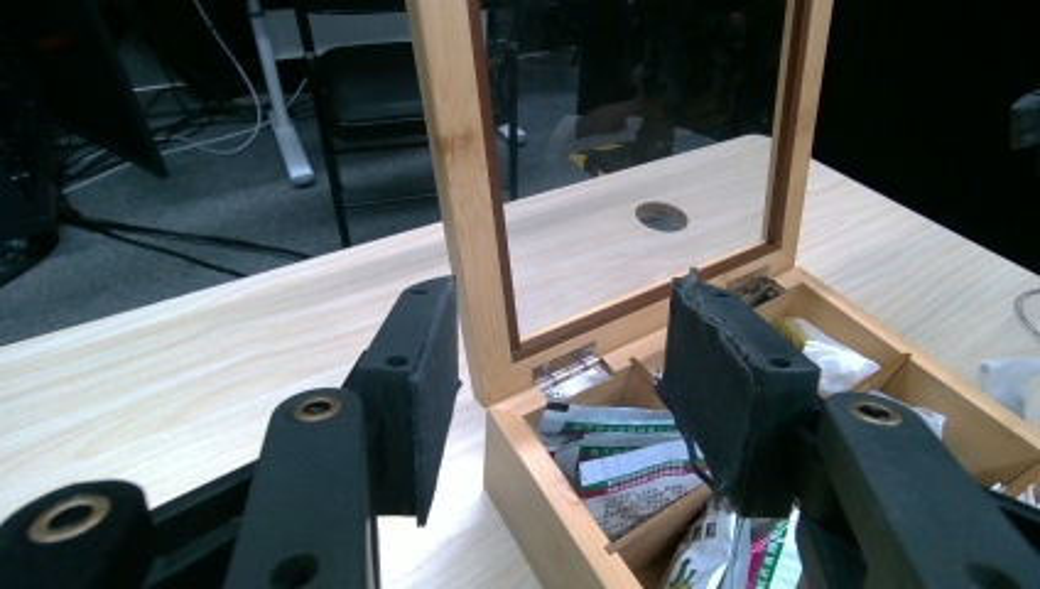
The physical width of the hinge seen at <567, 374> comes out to 0.019 meters.
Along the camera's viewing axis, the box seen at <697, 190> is 0.286 meters out.
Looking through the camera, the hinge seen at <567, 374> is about 0.264 meters away.
